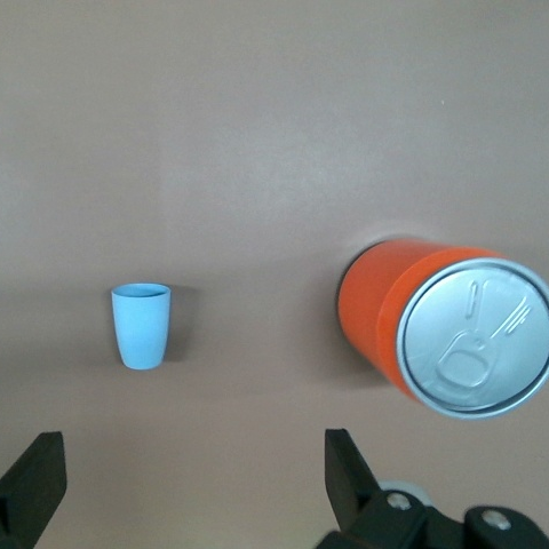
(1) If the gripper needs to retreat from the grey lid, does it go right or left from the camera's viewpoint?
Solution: Left.
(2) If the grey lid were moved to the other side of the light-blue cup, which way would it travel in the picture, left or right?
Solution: Left.
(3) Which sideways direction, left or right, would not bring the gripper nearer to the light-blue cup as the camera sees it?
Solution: Right.
